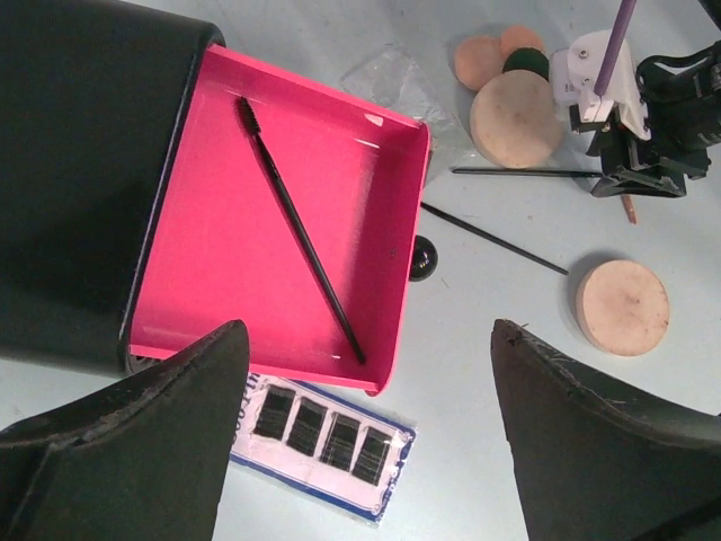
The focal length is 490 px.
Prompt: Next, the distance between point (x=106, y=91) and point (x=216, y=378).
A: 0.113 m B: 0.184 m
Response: B

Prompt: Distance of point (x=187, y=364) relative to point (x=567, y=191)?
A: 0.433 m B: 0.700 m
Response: A

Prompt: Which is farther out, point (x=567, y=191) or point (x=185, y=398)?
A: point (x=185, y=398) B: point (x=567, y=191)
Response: B

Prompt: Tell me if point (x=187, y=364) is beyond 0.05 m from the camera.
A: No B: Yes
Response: B

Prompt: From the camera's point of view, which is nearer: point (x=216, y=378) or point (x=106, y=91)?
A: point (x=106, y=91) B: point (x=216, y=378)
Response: B

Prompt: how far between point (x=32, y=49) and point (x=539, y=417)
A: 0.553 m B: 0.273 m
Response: B

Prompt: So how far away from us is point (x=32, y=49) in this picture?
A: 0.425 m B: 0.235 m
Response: B

